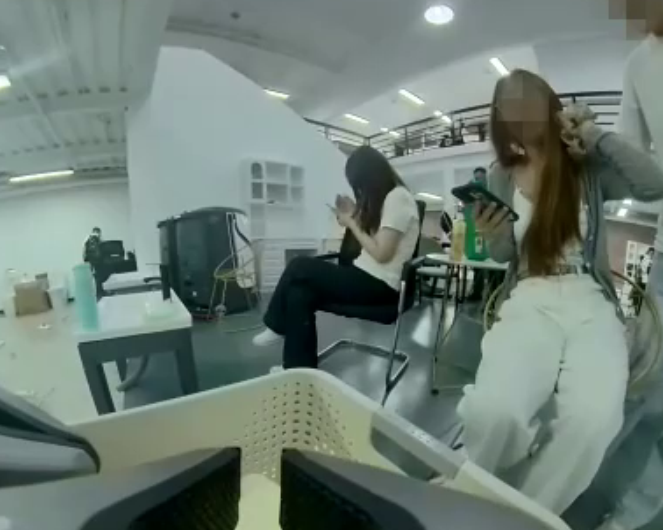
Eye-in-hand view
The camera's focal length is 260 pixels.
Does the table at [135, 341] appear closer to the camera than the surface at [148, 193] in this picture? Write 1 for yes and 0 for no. 1
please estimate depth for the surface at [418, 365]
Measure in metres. 1.610
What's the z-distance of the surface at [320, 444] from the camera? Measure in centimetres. 21.9
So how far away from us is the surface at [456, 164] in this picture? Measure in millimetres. 5449
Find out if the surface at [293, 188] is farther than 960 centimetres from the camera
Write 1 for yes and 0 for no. 0
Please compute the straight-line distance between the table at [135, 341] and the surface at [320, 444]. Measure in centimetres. 78.8
